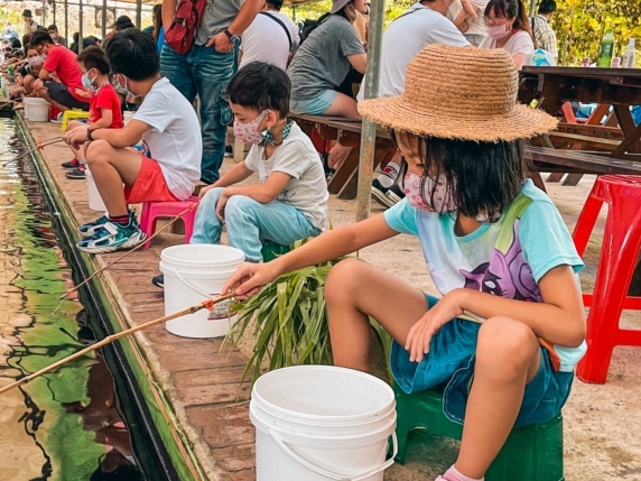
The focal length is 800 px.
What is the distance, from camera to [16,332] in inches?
143

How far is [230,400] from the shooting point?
2.48 m

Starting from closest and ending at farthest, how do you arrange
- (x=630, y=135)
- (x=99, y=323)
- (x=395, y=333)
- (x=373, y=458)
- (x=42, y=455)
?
(x=373, y=458) → (x=395, y=333) → (x=42, y=455) → (x=99, y=323) → (x=630, y=135)

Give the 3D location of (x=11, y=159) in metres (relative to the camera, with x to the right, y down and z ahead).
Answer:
(-3.60, -0.94, 9.16)

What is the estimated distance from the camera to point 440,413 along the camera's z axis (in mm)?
2033

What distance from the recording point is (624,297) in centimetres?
290

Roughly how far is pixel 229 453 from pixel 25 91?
11.9 meters

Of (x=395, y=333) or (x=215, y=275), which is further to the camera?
(x=215, y=275)

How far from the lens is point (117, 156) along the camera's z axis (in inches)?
175

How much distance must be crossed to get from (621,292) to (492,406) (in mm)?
1285

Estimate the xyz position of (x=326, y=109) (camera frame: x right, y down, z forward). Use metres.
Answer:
(0.04, -0.99, 6.12)

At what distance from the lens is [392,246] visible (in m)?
4.87

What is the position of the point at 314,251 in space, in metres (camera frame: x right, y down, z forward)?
(-0.02, 0.03, 2.29)

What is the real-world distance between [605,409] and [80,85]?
8391mm

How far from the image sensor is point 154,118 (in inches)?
173

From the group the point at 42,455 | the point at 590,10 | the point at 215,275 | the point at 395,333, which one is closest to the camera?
the point at 395,333

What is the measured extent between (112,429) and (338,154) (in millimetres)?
4273

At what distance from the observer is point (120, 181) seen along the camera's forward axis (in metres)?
4.48

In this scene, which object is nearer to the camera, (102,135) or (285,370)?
(285,370)

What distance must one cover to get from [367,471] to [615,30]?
15.7 meters

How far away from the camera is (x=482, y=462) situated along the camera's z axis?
5.87ft

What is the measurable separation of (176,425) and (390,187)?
156 inches

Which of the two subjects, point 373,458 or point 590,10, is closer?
point 373,458
